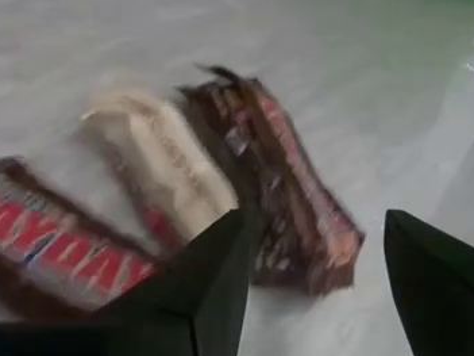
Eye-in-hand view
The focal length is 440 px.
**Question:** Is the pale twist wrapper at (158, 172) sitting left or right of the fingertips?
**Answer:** Left.

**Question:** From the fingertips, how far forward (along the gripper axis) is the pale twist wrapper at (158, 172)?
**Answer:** 2.9cm.

